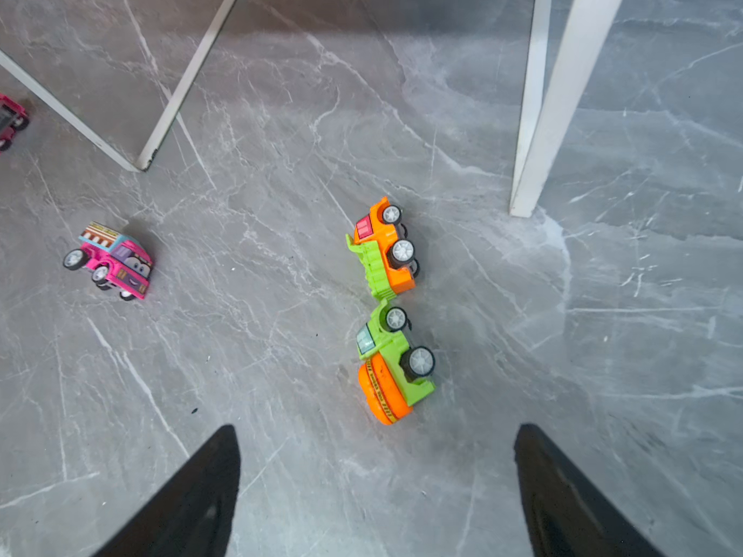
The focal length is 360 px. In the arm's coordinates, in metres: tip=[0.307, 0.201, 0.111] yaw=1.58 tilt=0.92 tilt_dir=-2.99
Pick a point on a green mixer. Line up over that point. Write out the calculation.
Green mixer: pixel (392, 365)
Going straight down, the gripper lands at: (411, 429)
Offset right in the picture ~ -0.006 m
Offset up in the picture ~ 0.027 m
Picture right, in the arm's axes = (cos(yaw), sin(yaw)) = (cos(1.58), sin(1.58)) = (-0.009, 1.000)
Picture up, in the arm's axes = (-sin(yaw), cos(yaw)) = (-1.000, -0.009)
Move = offset right * picture right + offset up * picture up = -0.006 * (-0.009, 1.000) + 0.027 * (-1.000, -0.009) = (-0.027, -0.006) m
Target = tip + move = (0.307, 0.201) + (-0.027, -0.006) = (0.280, 0.195) m
Length of the move = sqrt((-0.027)**2 + (-0.006)**2) = 0.028 m
Lined up already (within 0.02 m)? 0.028 >= 0.02, so no
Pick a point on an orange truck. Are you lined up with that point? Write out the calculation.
Orange truck: pixel (384, 247)
Going straight down, the gripper lands at: (411, 429)
Offset right in the picture ~ -0.008 m
Offset up in the picture ~ 0.084 m
Picture right, in the arm's axes = (cos(yaw), sin(yaw)) = (cos(1.58), sin(1.58)) = (-0.009, 1.000)
Picture up, in the arm's axes = (-sin(yaw), cos(yaw)) = (-1.000, -0.009)
Move = offset right * picture right + offset up * picture up = -0.008 * (-0.009, 1.000) + 0.084 * (-1.000, -0.009) = (-0.084, -0.009) m
Target = tip + move = (0.307, 0.201) + (-0.084, -0.009) = (0.223, 0.192) m
Length of the move = sqrt((-0.084)**2 + (-0.009)**2) = 0.084 m
Lined up (within 0.02 m)? 0.084 >= 0.02, so no
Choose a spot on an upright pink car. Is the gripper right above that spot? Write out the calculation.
Upright pink car: pixel (111, 261)
Going straight down, the gripper lands at: (411, 429)
Offset right in the picture ~ -0.175 m
Offset up in the picture ~ 0.089 m
Picture right, in the arm's axes = (cos(yaw), sin(yaw)) = (cos(1.58), sin(1.58)) = (-0.009, 1.000)
Picture up, in the arm's axes = (-sin(yaw), cos(yaw)) = (-1.000, -0.009)
Move = offset right * picture right + offset up * picture up = -0.175 * (-0.009, 1.000) + 0.089 * (-1.000, -0.009) = (-0.087, -0.176) m
Target = tip + move = (0.307, 0.201) + (-0.087, -0.176) = (0.220, 0.025) m
Length of the move = sqrt((-0.087)**2 + (-0.176)**2) = 0.196 m
Lined up (within 0.02 m)? 0.196 >= 0.02, so no
